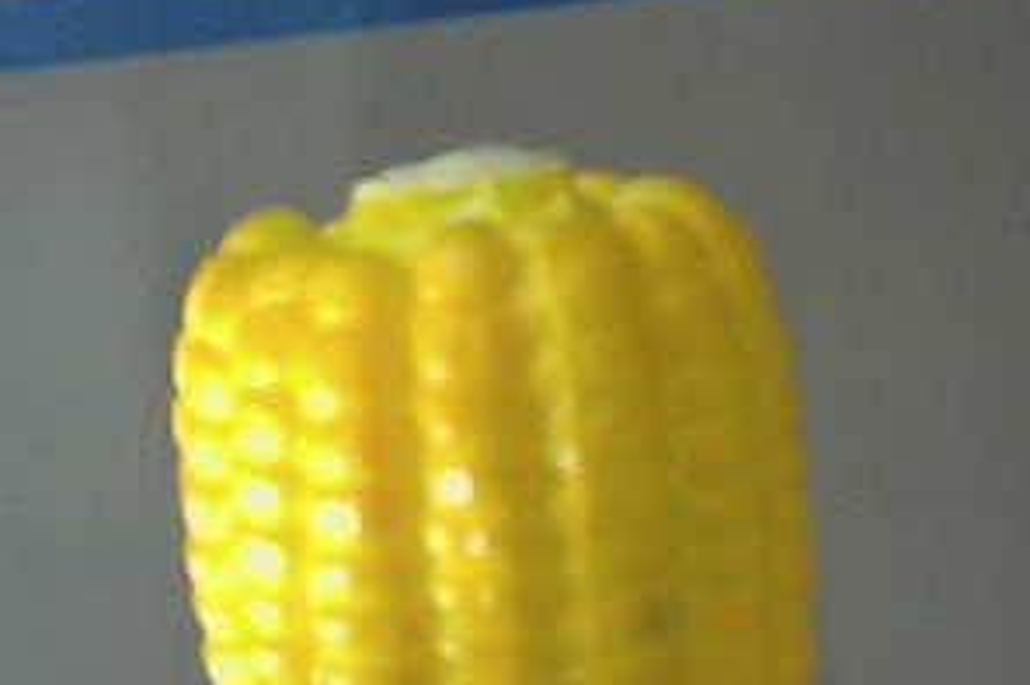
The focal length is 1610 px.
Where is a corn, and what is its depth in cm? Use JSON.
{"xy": [495, 488], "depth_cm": 11.8}
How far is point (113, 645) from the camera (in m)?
0.215
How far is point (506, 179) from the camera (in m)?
0.131
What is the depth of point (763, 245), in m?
0.208
